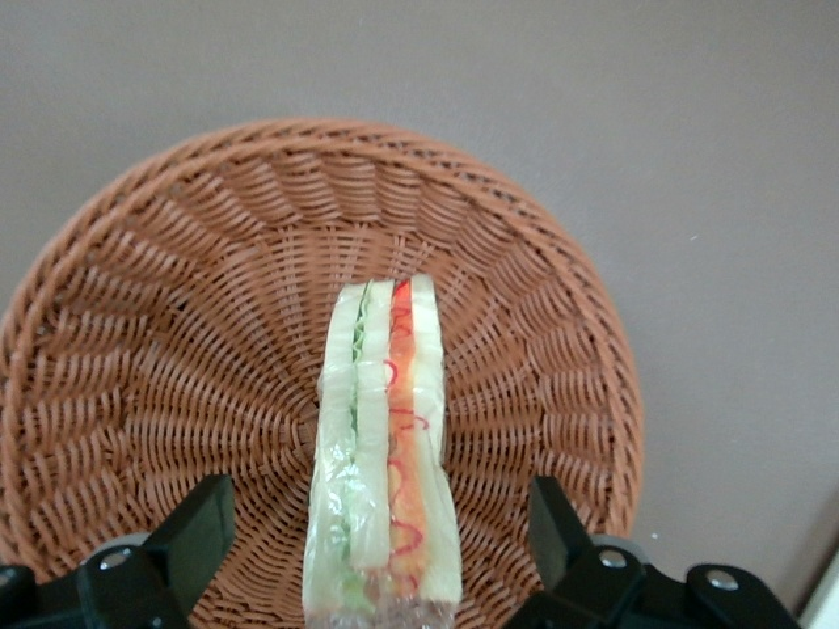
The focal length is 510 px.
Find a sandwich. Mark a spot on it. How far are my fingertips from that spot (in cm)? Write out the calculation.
Where the fingertips would meet: pixel (385, 484), depth ≈ 16.3 cm
Sandwich: pixel (387, 433), depth ≈ 17.9 cm
Forward = object depth - fingertip depth = 17.9 - 16.3 = 1.6 cm
Right of the fingertips ≈ 0.0 cm
Down from the fingertips ≈ -1.3 cm
Straight-line distance = √(forward² + right² + down²) = √(1.6² + 0.0² + (-1.3)²) = 2.1 cm
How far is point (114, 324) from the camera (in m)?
0.25
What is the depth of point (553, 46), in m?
0.27
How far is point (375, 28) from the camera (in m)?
0.27
